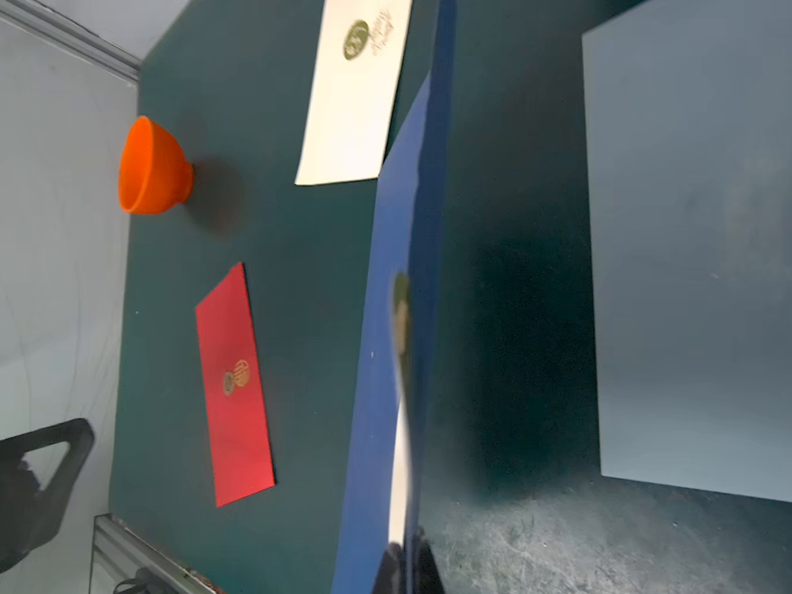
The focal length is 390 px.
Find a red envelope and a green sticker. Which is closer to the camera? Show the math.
Red envelope: pixel (238, 445), depth ≈ 39.9 cm
Green sticker: pixel (359, 33), depth ≈ 33.0 cm
Compare the depths: 33.0 < 39.9
Answer: green sticker
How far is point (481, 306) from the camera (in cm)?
24.1
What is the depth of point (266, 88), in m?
0.42
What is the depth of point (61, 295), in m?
0.61
